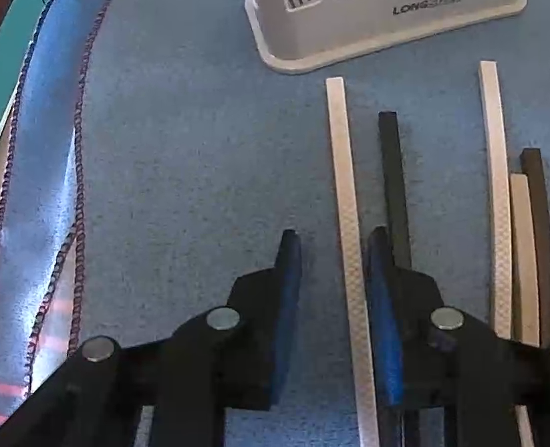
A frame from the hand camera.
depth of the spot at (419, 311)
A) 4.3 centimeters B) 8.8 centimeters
B)
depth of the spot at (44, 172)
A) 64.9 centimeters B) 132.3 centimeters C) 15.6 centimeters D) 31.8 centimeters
C)
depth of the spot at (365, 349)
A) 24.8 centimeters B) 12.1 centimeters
B)
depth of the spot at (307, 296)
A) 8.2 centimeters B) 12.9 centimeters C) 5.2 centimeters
B)
